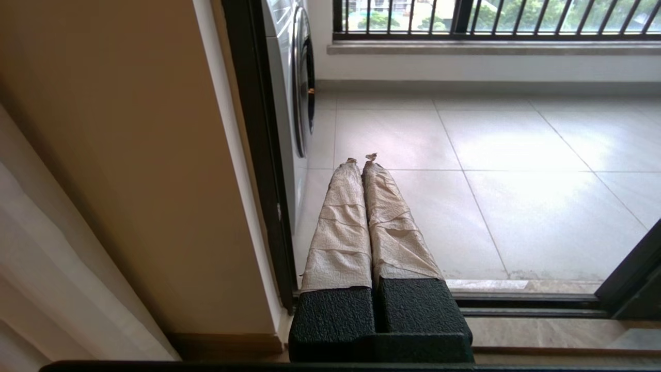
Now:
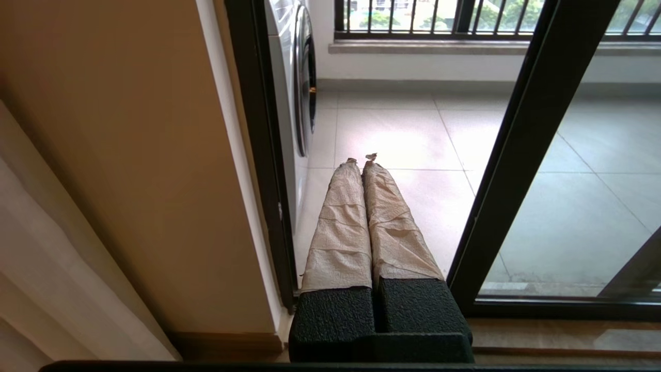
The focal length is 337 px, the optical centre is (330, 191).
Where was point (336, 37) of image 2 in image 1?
[335, 38]
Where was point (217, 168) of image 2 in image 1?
[216, 169]
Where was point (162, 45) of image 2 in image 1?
[160, 47]
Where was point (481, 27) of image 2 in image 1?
[479, 27]
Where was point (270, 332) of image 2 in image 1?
[270, 333]
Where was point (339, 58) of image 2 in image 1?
[338, 59]
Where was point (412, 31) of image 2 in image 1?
[410, 31]
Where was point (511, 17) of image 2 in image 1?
[509, 17]
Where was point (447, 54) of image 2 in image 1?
[446, 54]
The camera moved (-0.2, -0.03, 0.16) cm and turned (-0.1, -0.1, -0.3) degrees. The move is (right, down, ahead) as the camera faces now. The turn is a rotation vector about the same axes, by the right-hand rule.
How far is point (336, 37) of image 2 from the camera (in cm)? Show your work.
In image 1: (335, 38)
Lens distortion: small
Corrected for the turn = (335, 38) rotated by (0.1, 0.1, 0.3) degrees = (336, 37)
Parallax in x = 336 − 336 = 0 px, too small to triangulate
Depth ≈ 231.6 cm
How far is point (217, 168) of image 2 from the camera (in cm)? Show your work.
In image 1: (216, 169)
Lens distortion: small
Corrected for the turn = (216, 169) rotated by (0.1, 0.1, 0.3) degrees = (217, 168)
Parallax in x = 217 − 217 = 0 px, too small to triangulate
Depth ≈ 60.4 cm
